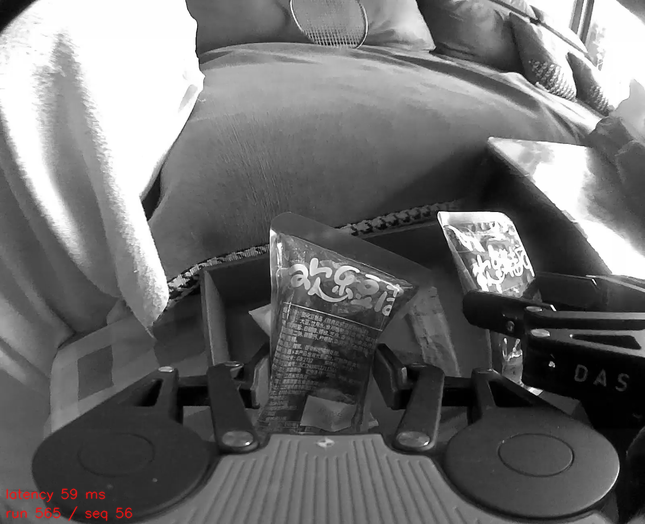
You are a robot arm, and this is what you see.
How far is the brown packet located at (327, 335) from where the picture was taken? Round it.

5 inches.

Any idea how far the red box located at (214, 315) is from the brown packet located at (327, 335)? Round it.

6 inches.

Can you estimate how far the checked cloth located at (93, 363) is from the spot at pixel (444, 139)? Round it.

18 inches.

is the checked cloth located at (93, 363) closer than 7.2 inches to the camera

No.

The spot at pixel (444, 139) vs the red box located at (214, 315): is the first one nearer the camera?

No.

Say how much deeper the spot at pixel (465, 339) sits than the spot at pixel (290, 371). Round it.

6 inches.

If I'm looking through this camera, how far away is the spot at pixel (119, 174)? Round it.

6 inches.

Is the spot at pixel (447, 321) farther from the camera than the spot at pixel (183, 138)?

Yes.

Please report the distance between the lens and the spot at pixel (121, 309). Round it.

11 inches.

